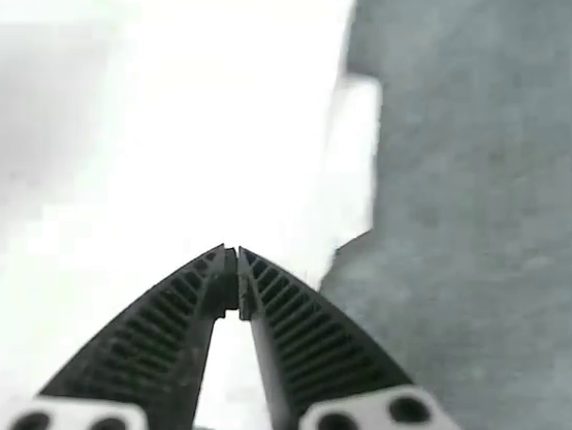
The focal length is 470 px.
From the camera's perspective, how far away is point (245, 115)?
0.166 meters

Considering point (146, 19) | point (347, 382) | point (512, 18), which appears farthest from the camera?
point (512, 18)

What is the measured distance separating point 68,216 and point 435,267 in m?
0.142

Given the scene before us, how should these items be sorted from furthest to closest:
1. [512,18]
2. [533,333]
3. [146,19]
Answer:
[533,333] → [512,18] → [146,19]

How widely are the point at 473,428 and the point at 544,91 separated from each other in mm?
146

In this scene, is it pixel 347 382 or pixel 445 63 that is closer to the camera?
pixel 347 382

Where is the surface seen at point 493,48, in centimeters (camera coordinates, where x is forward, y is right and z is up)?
(18.1, 7.9, 6.4)

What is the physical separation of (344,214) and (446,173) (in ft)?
0.148

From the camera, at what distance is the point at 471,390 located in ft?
0.688

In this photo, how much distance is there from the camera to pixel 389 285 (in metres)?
0.192

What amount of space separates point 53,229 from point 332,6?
12.7cm

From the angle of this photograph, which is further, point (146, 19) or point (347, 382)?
point (146, 19)

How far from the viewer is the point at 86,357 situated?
8.9 cm

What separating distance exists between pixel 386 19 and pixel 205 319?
12.7 centimetres

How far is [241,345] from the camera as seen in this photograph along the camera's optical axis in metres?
0.184

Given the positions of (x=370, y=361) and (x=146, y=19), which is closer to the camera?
(x=370, y=361)

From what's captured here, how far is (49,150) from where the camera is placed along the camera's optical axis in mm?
159

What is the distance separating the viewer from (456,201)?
19.0 centimetres

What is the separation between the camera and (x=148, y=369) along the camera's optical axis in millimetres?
88

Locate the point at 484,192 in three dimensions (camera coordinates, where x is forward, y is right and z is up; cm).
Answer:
(19.2, 8.0, 0.9)

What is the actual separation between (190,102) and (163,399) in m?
0.109

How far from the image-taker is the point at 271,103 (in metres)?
0.167

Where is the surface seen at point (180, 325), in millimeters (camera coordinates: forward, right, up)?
(100, -23, -23)
